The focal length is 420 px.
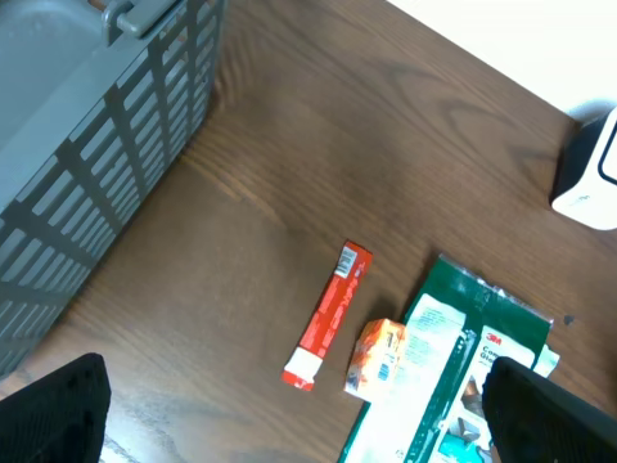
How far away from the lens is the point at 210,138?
457mm

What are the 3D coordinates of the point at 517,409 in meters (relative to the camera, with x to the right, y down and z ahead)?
(0.041, 0.035, 0.082)

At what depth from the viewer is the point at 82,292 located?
15.41 inches

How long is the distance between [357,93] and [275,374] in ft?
1.114

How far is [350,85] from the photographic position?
1.683 ft

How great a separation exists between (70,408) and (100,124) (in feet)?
0.588

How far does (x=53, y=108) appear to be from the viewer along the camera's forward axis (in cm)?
19.5

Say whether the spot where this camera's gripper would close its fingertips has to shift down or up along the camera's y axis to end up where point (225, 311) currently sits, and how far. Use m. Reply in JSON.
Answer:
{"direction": "down", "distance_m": 0.046}

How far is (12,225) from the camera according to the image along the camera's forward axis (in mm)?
196

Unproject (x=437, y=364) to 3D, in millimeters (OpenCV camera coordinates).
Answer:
(127, 132, 414)

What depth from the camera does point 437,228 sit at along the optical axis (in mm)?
487

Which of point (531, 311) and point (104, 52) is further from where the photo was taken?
point (531, 311)

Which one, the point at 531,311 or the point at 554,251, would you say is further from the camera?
the point at 554,251

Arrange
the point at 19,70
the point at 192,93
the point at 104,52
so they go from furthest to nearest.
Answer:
the point at 19,70
the point at 192,93
the point at 104,52

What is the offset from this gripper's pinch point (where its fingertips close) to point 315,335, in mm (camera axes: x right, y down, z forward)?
(10, 70, 324)

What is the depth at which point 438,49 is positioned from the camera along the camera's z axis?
0.557m

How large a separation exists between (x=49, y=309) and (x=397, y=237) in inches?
13.57

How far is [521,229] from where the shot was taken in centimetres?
51.0

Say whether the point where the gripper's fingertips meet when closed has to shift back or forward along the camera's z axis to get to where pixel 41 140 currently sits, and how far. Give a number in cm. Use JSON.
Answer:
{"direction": "forward", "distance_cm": 9.6}

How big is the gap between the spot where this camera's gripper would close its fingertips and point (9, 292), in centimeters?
22.3

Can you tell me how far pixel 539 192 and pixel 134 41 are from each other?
498 millimetres

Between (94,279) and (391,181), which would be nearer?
(94,279)

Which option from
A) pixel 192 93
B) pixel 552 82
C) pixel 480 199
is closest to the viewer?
pixel 192 93

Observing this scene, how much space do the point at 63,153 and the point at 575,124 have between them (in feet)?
2.030

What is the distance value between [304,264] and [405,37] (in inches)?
13.23

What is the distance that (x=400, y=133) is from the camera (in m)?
0.510

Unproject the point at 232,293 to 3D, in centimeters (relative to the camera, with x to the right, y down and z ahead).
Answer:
(-7.7, 6.3, 42.0)
